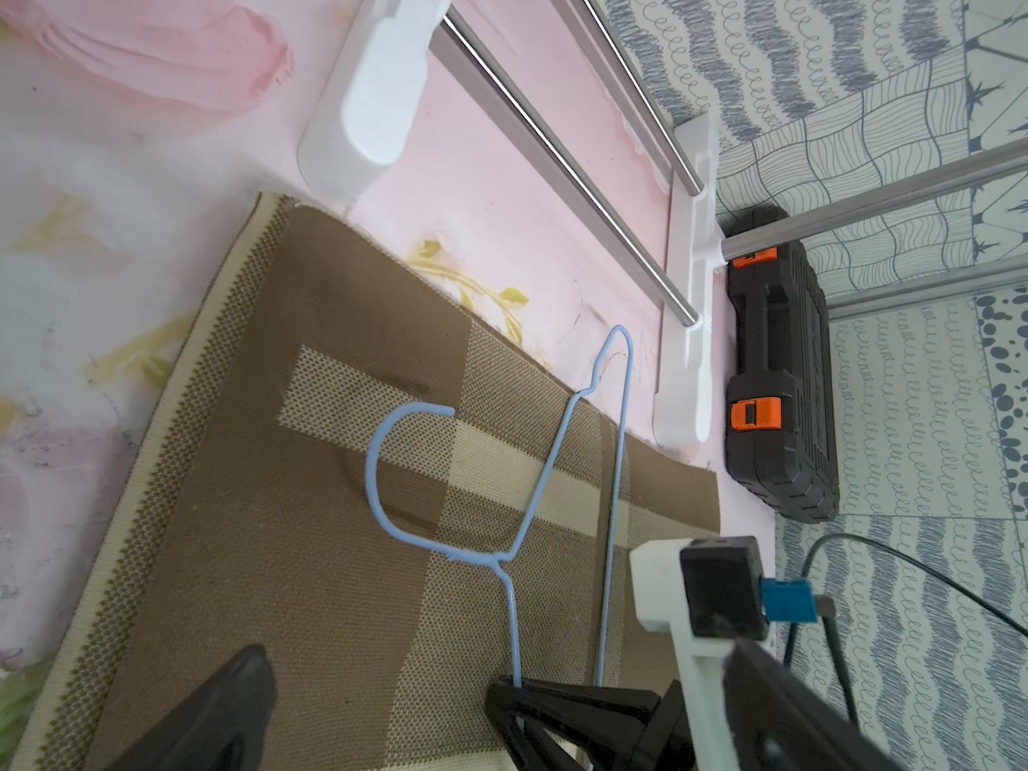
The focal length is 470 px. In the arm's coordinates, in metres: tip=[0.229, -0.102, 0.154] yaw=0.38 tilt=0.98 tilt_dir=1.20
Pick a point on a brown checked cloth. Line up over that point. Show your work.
Brown checked cloth: at (245, 551)
Going straight down, the gripper lands at: (277, 589)
Offset right in the image ≈ -0.012 m
Offset up in the image ≈ 0.014 m
Image right, in the arm's axes = (cos(yaw), sin(yaw)) = (cos(0.38), sin(0.38)) = (0.929, 0.371)
Image up, in the arm's axes = (-sin(yaw), cos(yaw)) = (-0.371, 0.929)
Move = offset right × image right + offset up × image up = -0.012 × (0.929, 0.371) + 0.014 × (-0.371, 0.929) = (-0.016, 0.009) m
Goal = tip + move = (0.229, -0.102) + (-0.016, 0.009) = (0.213, -0.093) m
Distance to move = √((-0.016)² + 0.009²) = 0.018 m
Lined up to begin with (within 0.02 m)? 0.018 < 0.02, so yes
